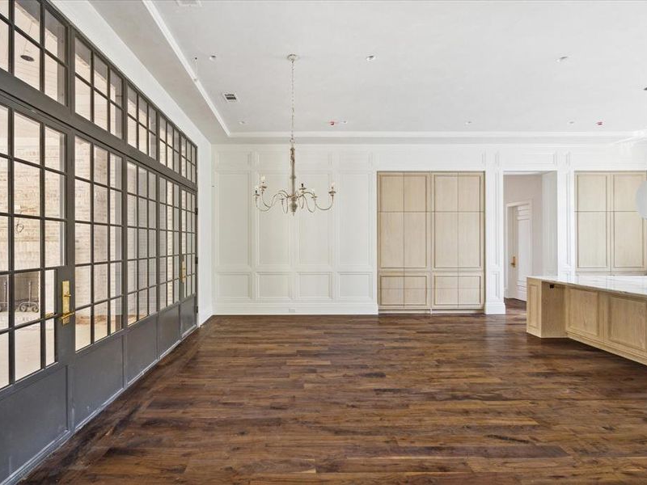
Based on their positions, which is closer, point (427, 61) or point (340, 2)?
point (340, 2)

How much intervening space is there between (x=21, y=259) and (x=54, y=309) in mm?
432

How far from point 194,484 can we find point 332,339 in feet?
10.4

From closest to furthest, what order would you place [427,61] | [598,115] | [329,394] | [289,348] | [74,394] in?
[74,394] → [329,394] → [427,61] → [289,348] → [598,115]

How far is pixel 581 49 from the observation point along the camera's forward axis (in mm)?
3660

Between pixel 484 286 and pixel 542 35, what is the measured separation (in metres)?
4.51

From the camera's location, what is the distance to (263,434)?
8.20 ft

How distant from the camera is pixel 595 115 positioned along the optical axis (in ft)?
18.1

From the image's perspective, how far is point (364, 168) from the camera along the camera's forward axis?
6688mm

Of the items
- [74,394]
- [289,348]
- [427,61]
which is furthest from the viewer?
[289,348]

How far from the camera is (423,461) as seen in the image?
2230mm

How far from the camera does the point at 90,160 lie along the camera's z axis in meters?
2.68

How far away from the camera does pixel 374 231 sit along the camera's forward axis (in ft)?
21.9

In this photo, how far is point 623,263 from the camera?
6852 millimetres

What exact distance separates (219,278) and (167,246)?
231cm

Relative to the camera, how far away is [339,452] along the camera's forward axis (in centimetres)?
231

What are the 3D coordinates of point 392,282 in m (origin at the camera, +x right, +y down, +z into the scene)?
(1.30, 0.76, 6.75)

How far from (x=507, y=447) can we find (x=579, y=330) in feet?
10.2

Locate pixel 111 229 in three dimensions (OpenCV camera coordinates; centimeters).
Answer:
(-184, -11, 298)

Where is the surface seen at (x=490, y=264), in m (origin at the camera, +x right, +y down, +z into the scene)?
(3.13, 0.42, 6.78)

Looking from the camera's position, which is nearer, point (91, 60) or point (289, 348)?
point (91, 60)

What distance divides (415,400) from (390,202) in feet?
14.0

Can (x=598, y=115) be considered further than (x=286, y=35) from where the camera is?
Yes
